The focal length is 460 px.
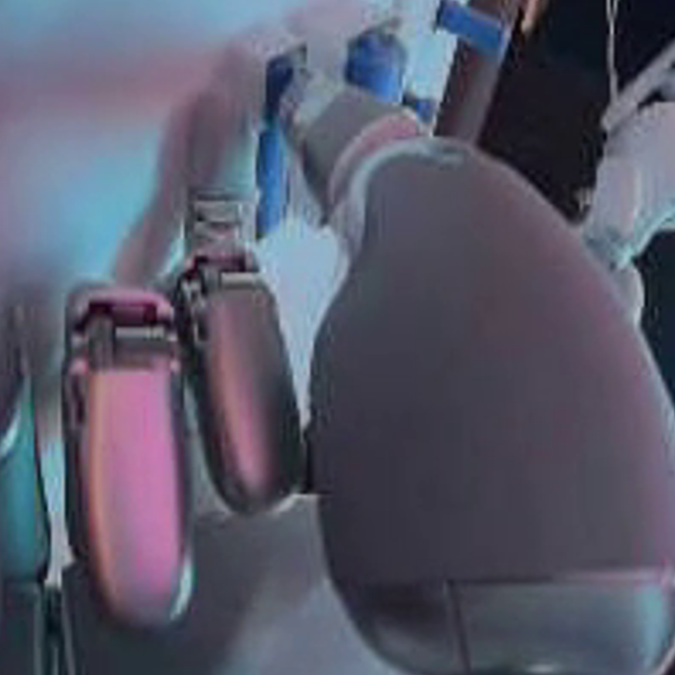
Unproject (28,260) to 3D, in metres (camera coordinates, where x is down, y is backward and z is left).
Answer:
(-0.012, -0.087, 0.069)

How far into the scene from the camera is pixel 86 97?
0.082 meters

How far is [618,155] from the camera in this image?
0.350m

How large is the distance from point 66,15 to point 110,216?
44 millimetres

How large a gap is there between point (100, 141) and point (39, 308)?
0.036 m

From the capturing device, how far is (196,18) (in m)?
0.097

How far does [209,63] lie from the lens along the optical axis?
109mm

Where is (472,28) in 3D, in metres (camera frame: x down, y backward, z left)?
(-0.135, -0.225, -0.079)

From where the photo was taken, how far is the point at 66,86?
0.076m

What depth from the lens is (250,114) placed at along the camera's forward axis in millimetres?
123

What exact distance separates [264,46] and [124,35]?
0.146ft

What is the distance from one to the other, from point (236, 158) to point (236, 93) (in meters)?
0.021

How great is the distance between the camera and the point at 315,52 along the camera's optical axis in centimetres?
12.7

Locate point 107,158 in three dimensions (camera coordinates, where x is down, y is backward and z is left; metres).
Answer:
(-0.032, -0.094, 0.054)

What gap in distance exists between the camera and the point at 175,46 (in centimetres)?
9.6

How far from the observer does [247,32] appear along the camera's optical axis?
116 mm
